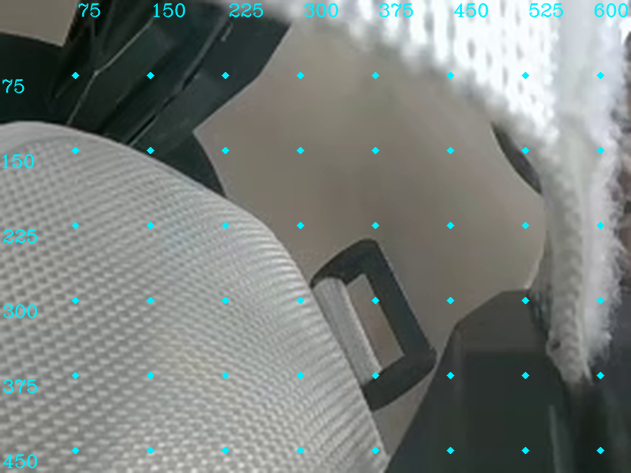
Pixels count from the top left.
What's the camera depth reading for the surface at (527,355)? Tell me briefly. Roughly 7 cm.
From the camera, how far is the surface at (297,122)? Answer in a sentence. I'd estimate 29 cm.
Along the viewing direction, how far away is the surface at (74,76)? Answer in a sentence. It's 20 cm away.
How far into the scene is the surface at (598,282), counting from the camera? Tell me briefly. About 7 cm from the camera.
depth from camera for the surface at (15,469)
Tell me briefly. Somewhere near 12 cm.
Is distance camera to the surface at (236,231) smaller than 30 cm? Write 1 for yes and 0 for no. 1
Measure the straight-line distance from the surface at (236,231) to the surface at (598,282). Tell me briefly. ~10 cm
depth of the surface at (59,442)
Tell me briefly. Roughly 12 cm from the viewpoint.
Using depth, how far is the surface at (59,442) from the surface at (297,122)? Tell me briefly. 18 cm or so.
